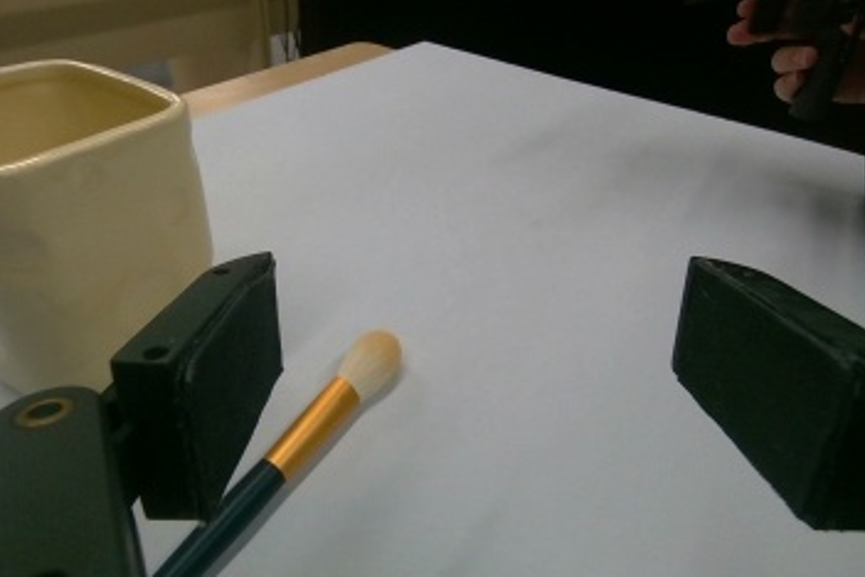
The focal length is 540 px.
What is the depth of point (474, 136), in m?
0.466
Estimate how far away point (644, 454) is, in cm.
22.3
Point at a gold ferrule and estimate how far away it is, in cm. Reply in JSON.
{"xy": [333, 403], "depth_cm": 22.0}
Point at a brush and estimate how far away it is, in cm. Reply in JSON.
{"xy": [370, 361], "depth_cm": 23.2}
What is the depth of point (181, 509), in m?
0.074
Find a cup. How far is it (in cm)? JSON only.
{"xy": [55, 225], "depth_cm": 16.0}
